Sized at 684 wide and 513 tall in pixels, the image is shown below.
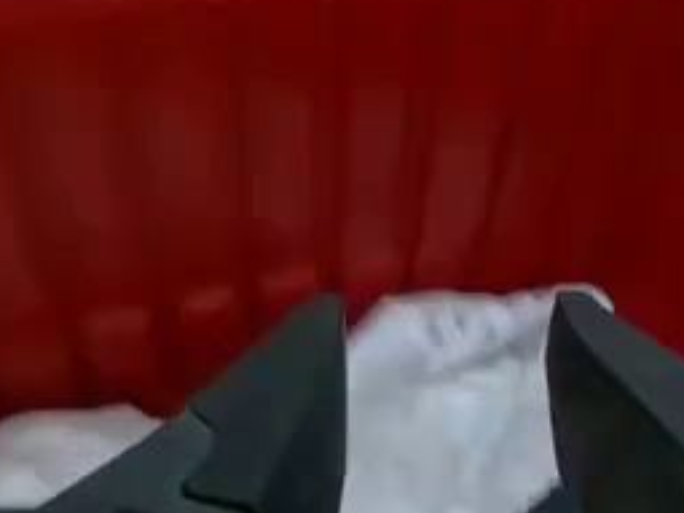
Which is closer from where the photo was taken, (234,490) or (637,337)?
(234,490)

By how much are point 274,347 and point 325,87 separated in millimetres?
209

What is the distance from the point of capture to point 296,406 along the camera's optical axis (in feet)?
0.246

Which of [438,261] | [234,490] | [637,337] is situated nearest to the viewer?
[234,490]

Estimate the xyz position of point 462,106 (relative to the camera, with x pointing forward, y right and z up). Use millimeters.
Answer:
(313, 44, 55)

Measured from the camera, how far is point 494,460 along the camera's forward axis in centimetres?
31.6

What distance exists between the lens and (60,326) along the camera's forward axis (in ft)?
1.034

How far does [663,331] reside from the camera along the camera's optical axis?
0.363 metres

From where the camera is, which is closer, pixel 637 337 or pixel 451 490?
pixel 637 337

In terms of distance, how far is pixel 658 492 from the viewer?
0.246ft

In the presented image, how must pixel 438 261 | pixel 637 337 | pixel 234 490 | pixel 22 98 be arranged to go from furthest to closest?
pixel 438 261, pixel 22 98, pixel 637 337, pixel 234 490

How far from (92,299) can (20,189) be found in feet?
0.184

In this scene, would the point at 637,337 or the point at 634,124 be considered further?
the point at 634,124

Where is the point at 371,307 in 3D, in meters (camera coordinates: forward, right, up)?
(0.368, 0.013, -0.021)

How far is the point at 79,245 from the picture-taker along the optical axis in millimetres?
294

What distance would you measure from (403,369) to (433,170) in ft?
0.250

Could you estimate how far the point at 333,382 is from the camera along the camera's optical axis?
0.089 metres

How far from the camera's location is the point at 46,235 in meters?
0.285

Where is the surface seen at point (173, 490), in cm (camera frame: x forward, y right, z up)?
(6.2, -1.2, -1.6)

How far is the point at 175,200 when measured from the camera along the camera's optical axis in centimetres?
29.4

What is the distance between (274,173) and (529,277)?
0.144 meters

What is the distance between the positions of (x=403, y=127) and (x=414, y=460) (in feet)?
0.390

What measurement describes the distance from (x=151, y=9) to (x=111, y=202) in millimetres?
70
